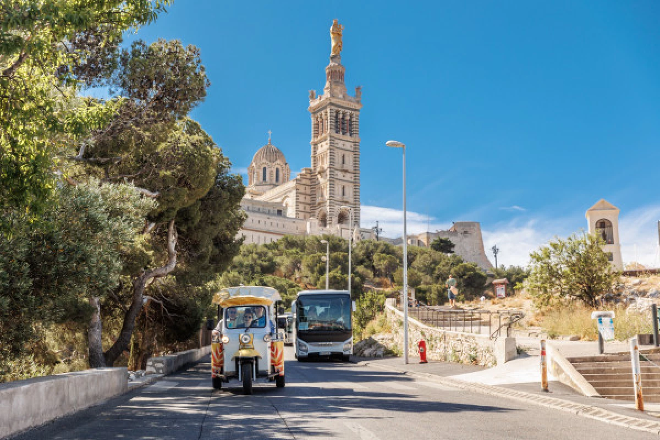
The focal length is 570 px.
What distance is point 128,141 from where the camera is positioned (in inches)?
759

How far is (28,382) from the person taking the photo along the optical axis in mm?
8398

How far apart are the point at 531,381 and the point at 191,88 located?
1306 centimetres

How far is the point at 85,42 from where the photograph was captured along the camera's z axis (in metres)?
15.4

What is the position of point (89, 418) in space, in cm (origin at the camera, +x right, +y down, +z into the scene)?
(-384, 318, 918)

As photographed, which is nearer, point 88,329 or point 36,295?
point 36,295

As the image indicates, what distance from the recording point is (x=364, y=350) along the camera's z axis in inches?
1200

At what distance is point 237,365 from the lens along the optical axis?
13.5m

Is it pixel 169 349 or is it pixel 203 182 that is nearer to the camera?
pixel 203 182

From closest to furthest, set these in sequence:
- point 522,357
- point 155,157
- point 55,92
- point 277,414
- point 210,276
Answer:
point 277,414 → point 55,92 → point 522,357 → point 155,157 → point 210,276

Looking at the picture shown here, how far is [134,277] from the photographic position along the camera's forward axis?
23.9 metres

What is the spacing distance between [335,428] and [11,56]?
720cm

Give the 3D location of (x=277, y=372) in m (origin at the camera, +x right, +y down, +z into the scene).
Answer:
(-1.27, 3.69, 13.95)

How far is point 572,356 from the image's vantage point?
1543 cm

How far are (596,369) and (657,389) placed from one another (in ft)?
4.71

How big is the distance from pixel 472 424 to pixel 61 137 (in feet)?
37.0

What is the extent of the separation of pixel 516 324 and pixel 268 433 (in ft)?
80.2

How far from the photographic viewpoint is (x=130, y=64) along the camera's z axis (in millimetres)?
17109

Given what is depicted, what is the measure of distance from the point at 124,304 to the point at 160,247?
3156 mm

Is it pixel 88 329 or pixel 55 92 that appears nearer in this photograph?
pixel 55 92

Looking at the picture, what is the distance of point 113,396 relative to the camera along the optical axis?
1279 centimetres

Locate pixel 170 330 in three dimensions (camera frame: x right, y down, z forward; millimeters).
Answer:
(-8513, 5875, 30609)

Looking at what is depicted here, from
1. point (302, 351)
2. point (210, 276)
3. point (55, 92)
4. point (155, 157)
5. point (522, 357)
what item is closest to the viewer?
point (55, 92)
